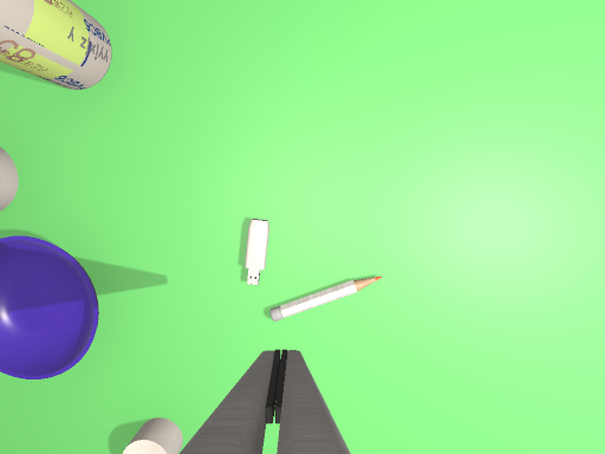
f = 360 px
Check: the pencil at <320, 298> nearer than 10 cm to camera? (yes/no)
No.

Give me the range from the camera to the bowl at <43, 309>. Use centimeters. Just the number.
27.6

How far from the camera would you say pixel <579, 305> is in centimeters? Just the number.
26.1

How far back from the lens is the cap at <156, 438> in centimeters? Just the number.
26.4

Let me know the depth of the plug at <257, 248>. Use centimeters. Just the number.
25.7

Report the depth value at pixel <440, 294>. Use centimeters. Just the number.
26.5

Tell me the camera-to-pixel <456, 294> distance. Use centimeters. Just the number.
26.4

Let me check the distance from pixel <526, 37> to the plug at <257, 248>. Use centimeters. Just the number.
23.5

